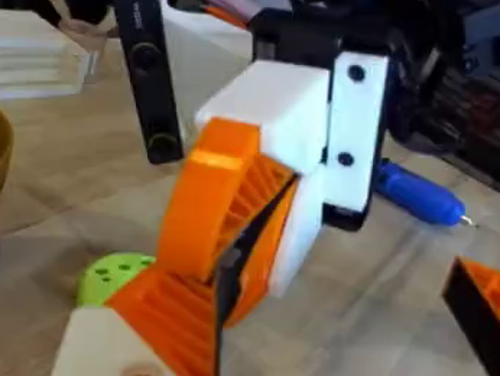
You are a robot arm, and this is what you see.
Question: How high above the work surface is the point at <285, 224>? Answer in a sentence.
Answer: The point at <285, 224> is 0.156 m above the work surface.

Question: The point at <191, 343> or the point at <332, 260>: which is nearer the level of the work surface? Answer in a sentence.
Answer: The one that's lower is the point at <332, 260>.

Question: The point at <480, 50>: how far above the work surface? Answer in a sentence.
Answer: The point at <480, 50> is 0.237 m above the work surface.

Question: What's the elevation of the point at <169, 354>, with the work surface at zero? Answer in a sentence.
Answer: Relative to the work surface, the height of the point at <169, 354> is 0.202 m.

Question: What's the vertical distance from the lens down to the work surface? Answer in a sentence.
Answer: The camera is 0.267 m above the work surface.

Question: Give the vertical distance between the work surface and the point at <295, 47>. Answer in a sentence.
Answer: The point at <295, 47> is 0.220 m above the work surface.

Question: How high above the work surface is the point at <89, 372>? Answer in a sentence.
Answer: The point at <89, 372> is 0.200 m above the work surface.

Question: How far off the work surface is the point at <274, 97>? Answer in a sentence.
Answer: The point at <274, 97> is 0.208 m above the work surface.

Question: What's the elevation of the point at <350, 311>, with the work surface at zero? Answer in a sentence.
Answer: The point at <350, 311> is 0.000 m above the work surface.

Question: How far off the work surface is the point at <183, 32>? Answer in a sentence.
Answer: Measured up from the work surface, the point at <183, 32> is at 0.187 m.

